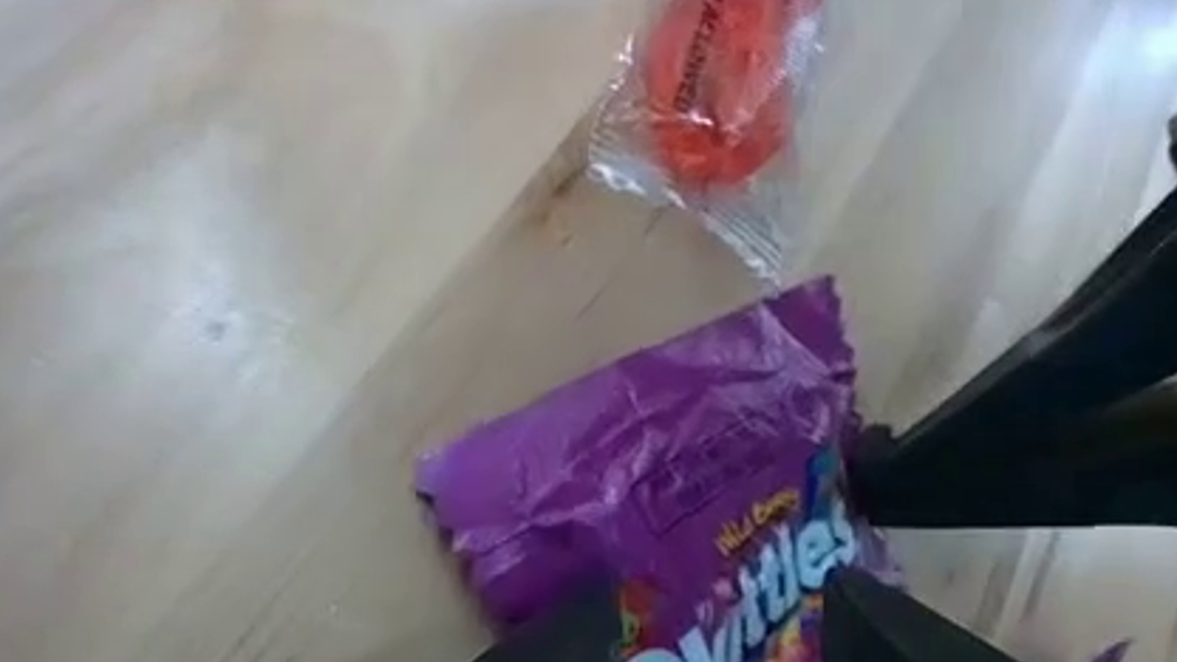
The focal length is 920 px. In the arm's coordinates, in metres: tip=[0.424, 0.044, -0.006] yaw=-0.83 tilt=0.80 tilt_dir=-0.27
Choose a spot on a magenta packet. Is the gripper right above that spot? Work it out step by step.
Magenta packet: at (652, 485)
Where the gripper would land: (693, 609)
Gap right in the picture ≈ -0.008 m
Gap up in the picture ≈ 0.015 m
Picture right, in the arm's axes = (cos(yaw), sin(yaw)) = (cos(-0.83), sin(-0.83)) = (0.675, -0.738)
Picture up, in the arm's axes = (-sin(yaw), cos(yaw)) = (0.738, 0.675)
Move = gap right × picture right + gap up × picture up = -0.008 × (0.675, -0.738) + 0.015 × (0.738, 0.675) = (0.006, 0.016) m
New position = tip + move = (0.424, 0.044) + (0.006, 0.016) = (0.430, 0.060) m
Distance to move = √(0.006² + 0.016²) = 0.017 m
Lined up (within 0.02 m)? 0.017 < 0.02, so yes
